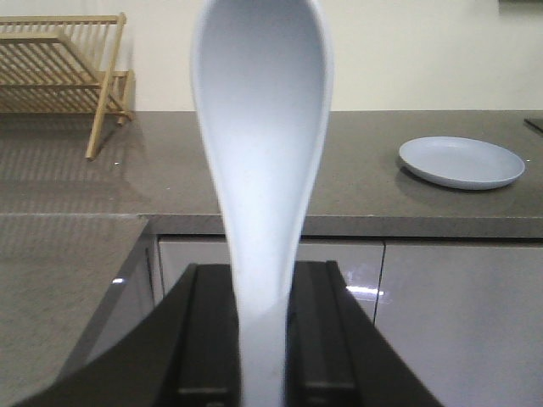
Operator: distance camera pixel (x=419, y=242)
Robot: 72.3 cm
Operator: Tell me: pixel (x=339, y=247) or pixel (x=485, y=36), which is nearer the camera?
Robot: pixel (x=339, y=247)
Operator: How far is pixel (x=419, y=242) from pixel (x=485, y=36)?
Robot: 71.1 cm
Operator: Does the camera see pixel (x=227, y=109) from a shorter distance than pixel (x=437, y=60)? Yes or no?
Robot: yes
Operator: Need depth of pixel (x=408, y=231) from the camera.
Robot: 70.1 cm
Operator: Can you tell how far pixel (x=456, y=123) is from the camera?
Robot: 109.3 cm
